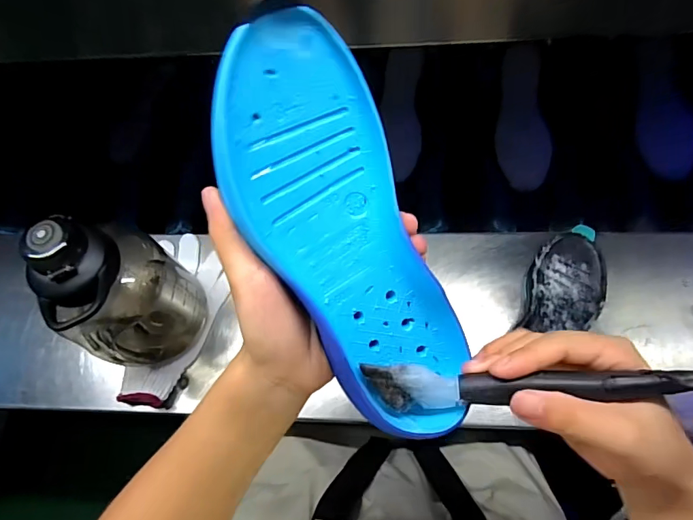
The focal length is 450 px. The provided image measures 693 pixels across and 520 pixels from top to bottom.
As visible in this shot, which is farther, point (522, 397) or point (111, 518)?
point (111, 518)

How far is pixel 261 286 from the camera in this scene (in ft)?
0.76

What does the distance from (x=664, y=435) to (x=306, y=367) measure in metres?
0.18

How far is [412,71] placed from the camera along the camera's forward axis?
69.0 cm

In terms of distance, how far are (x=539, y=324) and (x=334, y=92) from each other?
39.9cm

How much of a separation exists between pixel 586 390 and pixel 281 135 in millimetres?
202

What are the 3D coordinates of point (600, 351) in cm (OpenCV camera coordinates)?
(13.1, 4.7, 23.6)

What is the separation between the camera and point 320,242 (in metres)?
0.25

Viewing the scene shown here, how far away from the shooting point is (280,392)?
9.85 inches

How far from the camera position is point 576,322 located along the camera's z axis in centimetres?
52.2

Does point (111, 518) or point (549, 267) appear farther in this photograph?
point (549, 267)

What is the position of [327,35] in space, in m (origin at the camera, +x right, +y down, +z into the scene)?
(-0.009, -0.111, 0.222)

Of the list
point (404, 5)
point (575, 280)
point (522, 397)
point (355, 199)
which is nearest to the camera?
point (522, 397)

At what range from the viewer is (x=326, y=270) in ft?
0.81

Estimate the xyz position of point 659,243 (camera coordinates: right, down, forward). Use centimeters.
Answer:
(38.5, -2.1, 55.9)

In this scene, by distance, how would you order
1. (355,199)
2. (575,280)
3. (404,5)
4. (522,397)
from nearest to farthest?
(522,397) → (355,199) → (575,280) → (404,5)

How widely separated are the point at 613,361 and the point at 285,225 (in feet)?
0.60

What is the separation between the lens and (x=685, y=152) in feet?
2.14

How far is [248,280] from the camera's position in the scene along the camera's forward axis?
230 mm

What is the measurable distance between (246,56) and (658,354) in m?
0.55

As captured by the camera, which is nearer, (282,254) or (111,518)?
(282,254)

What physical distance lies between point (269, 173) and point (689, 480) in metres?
0.26

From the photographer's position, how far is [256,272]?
23.1 cm
